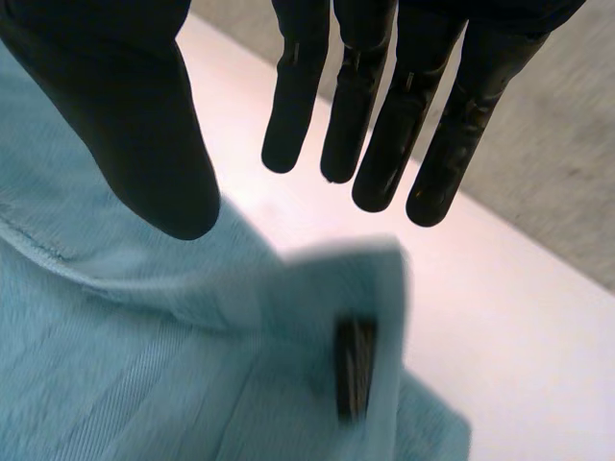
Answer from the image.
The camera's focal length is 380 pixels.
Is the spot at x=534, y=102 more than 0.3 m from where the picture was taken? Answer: Yes
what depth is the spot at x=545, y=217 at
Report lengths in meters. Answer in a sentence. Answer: The spot at x=545, y=217 has a depth from the camera of 0.536 m.
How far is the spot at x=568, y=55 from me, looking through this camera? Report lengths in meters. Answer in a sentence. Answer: Measured from the camera, the spot at x=568, y=55 is 0.464 m away.
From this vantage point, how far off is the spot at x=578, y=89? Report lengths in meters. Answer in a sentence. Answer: From the look of it, the spot at x=578, y=89 is 0.469 m from the camera.
